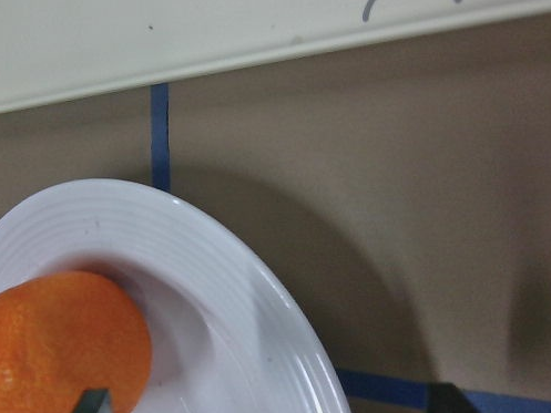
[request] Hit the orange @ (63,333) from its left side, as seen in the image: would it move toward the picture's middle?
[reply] yes
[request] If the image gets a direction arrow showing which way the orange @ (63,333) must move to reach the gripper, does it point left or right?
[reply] right
